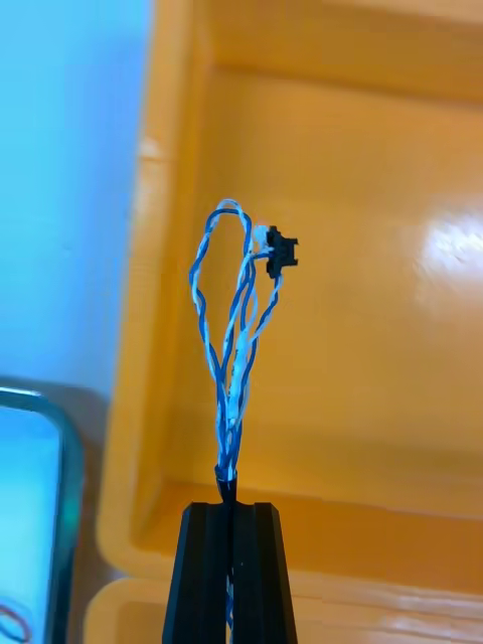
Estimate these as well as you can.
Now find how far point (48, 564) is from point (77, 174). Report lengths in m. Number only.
0.268
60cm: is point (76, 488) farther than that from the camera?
no
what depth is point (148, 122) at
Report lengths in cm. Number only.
18.5
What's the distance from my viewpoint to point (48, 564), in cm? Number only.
27.9
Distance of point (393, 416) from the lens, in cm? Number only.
26.3
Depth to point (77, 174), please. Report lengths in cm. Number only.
24.5
